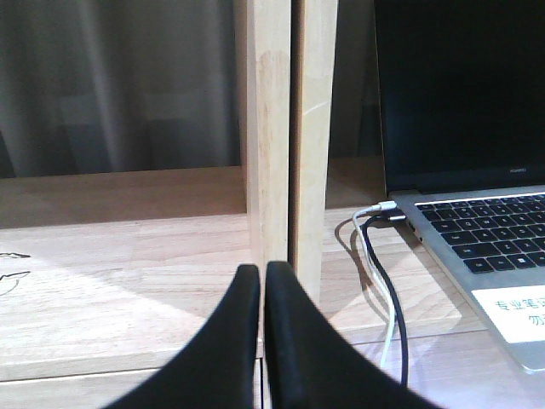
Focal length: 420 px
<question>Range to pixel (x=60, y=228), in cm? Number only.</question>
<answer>42.6</answer>
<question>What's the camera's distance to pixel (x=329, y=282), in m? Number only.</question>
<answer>0.351</answer>
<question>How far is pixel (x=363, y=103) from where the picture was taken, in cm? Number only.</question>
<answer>61.1</answer>
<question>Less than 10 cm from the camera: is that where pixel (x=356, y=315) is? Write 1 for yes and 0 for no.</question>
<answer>0</answer>
